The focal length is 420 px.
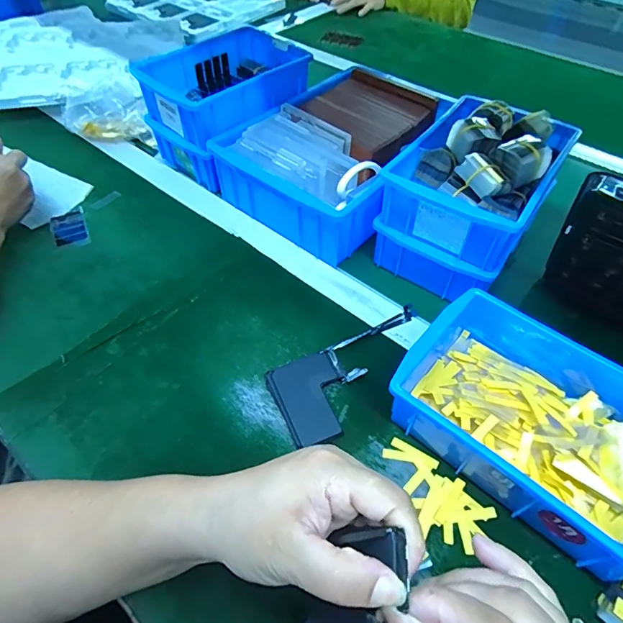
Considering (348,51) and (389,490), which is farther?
(348,51)

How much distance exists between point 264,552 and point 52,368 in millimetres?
302

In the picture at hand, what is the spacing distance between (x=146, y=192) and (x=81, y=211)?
8.4cm

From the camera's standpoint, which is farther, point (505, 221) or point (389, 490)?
point (505, 221)

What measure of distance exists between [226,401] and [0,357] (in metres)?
0.22

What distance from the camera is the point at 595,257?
14.84 inches

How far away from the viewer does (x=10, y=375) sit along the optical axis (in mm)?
386

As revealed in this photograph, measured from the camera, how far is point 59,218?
528 mm

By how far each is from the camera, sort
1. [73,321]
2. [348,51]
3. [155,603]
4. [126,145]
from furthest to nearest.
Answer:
1. [348,51]
2. [126,145]
3. [73,321]
4. [155,603]

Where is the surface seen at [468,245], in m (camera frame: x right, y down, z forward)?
(0.144, -0.060, 0.383)

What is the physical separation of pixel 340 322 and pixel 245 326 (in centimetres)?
9.6

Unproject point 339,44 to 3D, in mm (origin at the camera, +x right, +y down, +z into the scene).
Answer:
(59, -572, 897)

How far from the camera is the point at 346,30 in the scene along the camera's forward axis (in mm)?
959

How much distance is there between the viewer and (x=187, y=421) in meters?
0.36

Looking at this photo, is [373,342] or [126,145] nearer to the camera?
[373,342]

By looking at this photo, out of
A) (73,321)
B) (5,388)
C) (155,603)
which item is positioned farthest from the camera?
(73,321)

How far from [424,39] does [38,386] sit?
97.8 centimetres

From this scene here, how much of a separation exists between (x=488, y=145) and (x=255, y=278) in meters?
0.27

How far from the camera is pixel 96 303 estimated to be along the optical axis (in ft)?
1.43

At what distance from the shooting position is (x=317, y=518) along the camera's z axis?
0.645 feet

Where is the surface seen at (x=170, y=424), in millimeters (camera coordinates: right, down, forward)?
(-122, 97, 361)

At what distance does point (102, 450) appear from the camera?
0.34 m

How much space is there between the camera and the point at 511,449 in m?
0.33
